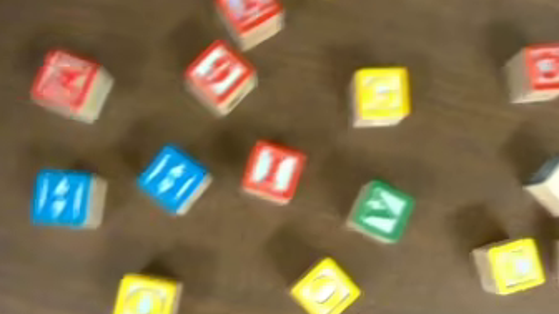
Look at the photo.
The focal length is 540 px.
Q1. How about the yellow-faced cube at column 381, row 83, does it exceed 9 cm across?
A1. No

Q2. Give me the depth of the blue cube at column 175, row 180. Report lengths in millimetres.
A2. Somewhere near 320 mm.

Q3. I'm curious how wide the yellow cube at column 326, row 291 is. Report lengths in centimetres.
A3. Roughly 3.2 cm.

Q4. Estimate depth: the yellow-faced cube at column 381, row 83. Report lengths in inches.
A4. Depth: 13.5 in.

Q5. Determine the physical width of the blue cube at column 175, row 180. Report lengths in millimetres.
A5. roughly 33 mm

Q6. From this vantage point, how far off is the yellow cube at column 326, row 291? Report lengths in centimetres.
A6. 32.5 cm from the camera.

